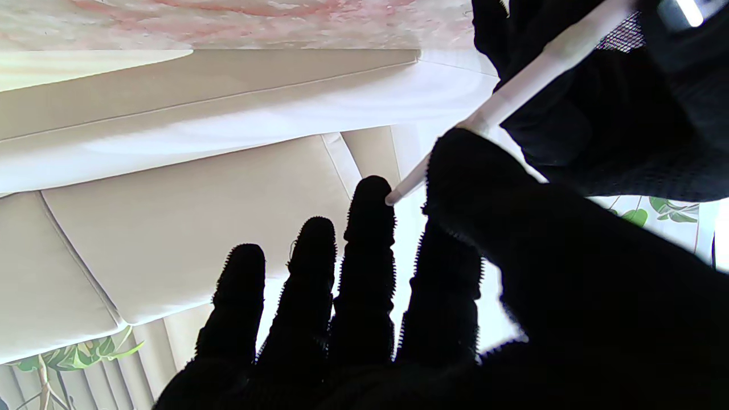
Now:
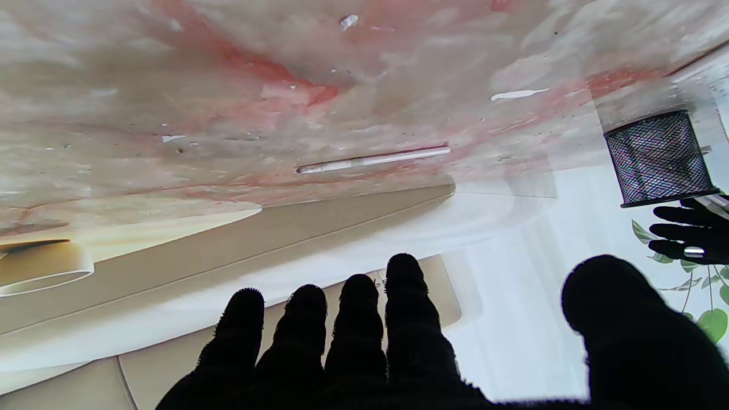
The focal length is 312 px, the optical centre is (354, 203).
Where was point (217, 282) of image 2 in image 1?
[144, 127]
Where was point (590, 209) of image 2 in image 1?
hidden
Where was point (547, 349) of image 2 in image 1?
hidden
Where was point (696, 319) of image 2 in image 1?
[620, 214]
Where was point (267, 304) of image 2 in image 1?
[201, 155]
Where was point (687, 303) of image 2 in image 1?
[614, 204]
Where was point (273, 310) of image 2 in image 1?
[207, 161]
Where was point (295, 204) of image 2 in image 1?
[233, 50]
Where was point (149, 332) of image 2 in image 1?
[72, 170]
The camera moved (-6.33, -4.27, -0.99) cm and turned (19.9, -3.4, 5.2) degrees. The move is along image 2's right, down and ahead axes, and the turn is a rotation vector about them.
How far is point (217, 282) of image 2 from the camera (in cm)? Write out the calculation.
Match in image 1: (144, 127)
Lens distortion: small
Without the rotation = (144, 127) rotated by (-19.9, 3.4, -5.2) degrees = (171, 255)
Parallax in x = 171 - 217 = -46 px
Pixels from centre = 171 - 354 = -183 px
Depth = (focal length * move right - pixels from centre * move ahead) / parallax = (312 * (-6.33) - (-183) * (-0.99)) / (-46) = (-1974.96 - 181.17) / (-46) = -2156.13 / (-46) = 46.9 cm
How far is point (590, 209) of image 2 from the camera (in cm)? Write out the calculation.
Match in image 1: hidden, so can't triangulate
Estimated depth ≈ 72.5 cm
